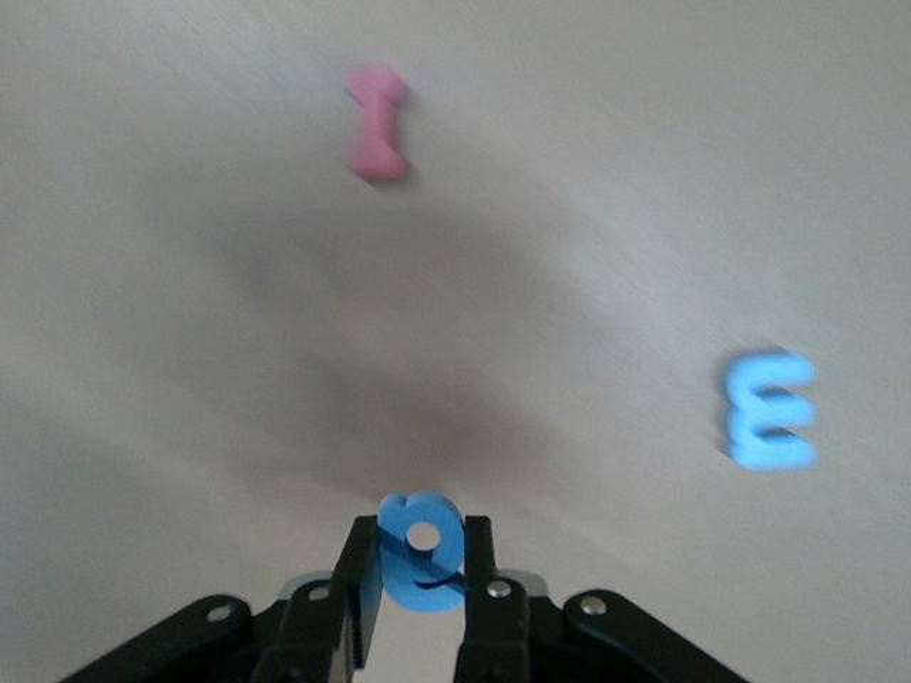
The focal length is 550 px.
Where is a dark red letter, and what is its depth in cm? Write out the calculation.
Position in the image: (377, 121)
Edge pixels: (377, 66), (377, 182)
Size in the image = 182 - 66 = 116 px
Actual size ≈ 3.6 cm
Distance = focal length * actual size / size in the image = 550 * 3.6 / 116 = 17.1 cm
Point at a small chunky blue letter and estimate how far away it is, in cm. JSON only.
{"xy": [419, 552], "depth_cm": 15.1}
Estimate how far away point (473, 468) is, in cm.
19.0
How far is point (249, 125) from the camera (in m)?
0.179
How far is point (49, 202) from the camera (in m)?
0.189
